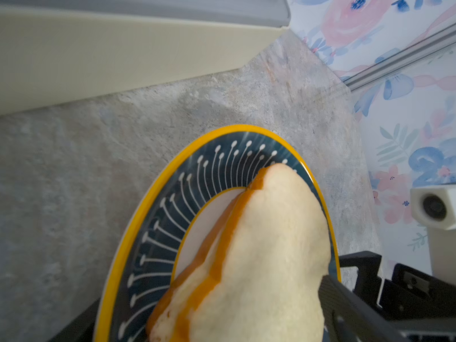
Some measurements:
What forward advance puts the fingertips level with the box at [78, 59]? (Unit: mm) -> about 19 millimetres
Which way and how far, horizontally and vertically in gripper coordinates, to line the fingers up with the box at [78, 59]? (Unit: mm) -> 56 millimetres to the left, then 92 millimetres up
